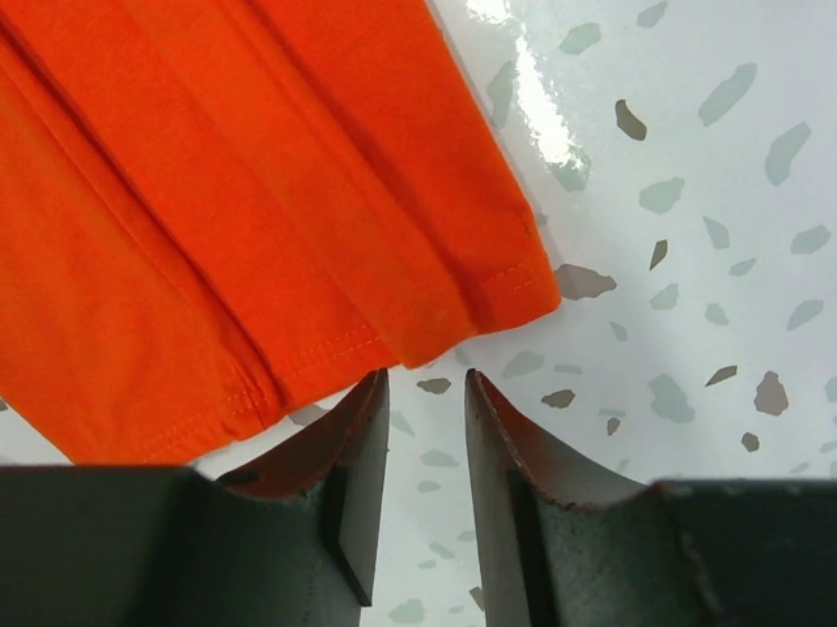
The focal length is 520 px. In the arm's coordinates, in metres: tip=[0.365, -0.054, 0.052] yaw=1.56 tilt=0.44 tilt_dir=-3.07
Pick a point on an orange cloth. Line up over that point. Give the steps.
Orange cloth: pixel (263, 203)
Where the gripper would land: (428, 332)
Error right in the image ≈ -0.056 m
Error up in the image ≈ 0.042 m
Image right, in the arm's axes = (cos(yaw), sin(yaw)) = (cos(1.56), sin(1.56)) = (0.011, 1.000)
Image up, in the arm's axes = (-sin(yaw), cos(yaw)) = (-1.000, 0.011)
Move = error right * image right + error up * image up = -0.056 * (0.011, 1.000) + 0.042 * (-1.000, 0.011) = (-0.043, -0.056) m
Goal = tip + move = (0.365, -0.054) + (-0.043, -0.056) = (0.322, -0.110) m
Distance to move = sqrt((-0.043)^2 + (-0.056)^2) = 0.071 m
Lined up before the move (within 0.02 m)? 0.071 >= 0.02, so no
